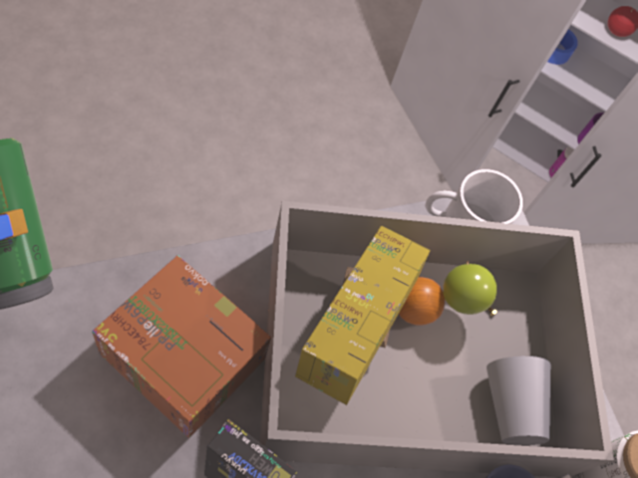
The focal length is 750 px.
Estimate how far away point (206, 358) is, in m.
0.876
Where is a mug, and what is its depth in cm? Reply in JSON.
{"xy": [481, 199], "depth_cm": 111.5}
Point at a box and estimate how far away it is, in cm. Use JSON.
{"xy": [361, 316], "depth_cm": 85.6}
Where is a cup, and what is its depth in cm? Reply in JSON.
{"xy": [521, 398], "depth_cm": 92.4}
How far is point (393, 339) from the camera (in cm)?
101.2
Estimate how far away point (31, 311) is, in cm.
95.6
